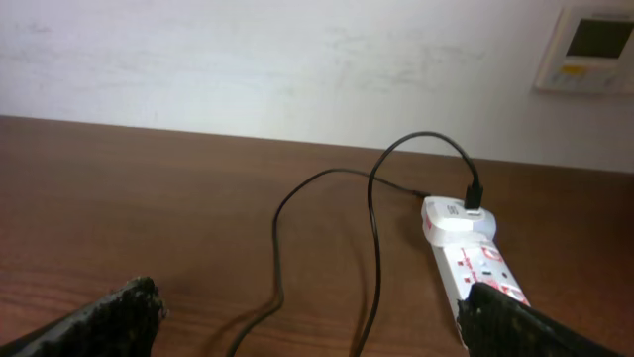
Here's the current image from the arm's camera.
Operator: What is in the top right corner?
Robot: A white panel with a dark screen
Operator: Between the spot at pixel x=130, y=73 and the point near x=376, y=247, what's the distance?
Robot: 21.4 inches.
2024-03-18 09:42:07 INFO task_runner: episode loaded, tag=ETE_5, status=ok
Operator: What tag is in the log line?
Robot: ETE_5
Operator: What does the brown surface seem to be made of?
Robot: Wood
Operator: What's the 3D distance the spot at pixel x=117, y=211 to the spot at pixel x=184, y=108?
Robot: 10.9 inches.
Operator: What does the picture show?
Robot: A brown wooden surface against a white wall, with black cables running to a white device on the right and dark gripper tips at the bottom edge.
